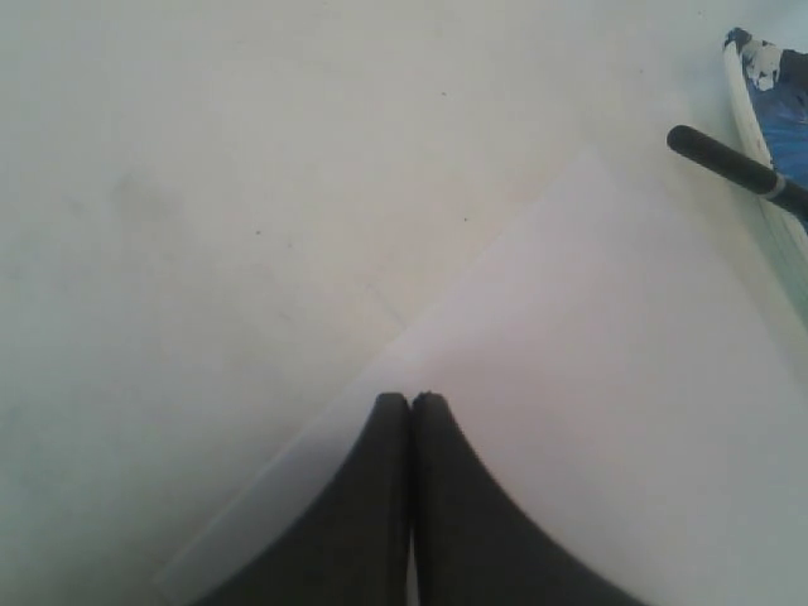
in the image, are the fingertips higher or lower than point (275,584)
higher

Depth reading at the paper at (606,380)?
16.3 cm

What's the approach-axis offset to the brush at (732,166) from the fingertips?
12.3 cm

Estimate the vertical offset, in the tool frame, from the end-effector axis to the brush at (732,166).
2.9 cm up

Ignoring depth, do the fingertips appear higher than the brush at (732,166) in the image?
no

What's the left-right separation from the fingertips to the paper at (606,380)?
5.2 cm to the right

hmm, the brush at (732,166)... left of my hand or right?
right

